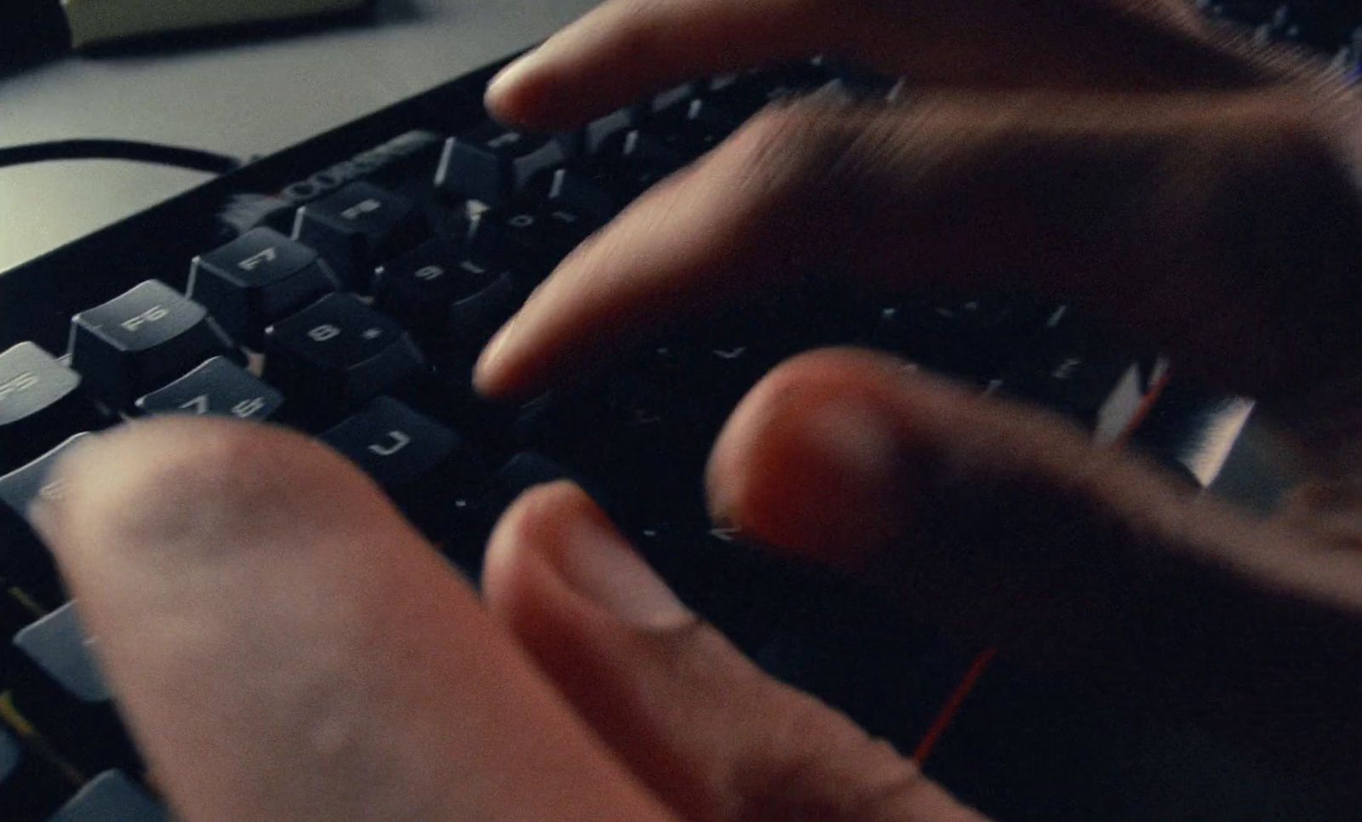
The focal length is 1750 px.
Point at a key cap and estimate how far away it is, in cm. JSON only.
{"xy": [143, 342], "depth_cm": 19.0}
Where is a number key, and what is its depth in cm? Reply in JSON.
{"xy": [338, 356], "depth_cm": 19.7}
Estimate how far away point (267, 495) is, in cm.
16.0
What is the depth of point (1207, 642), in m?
0.189
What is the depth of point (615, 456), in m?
0.205
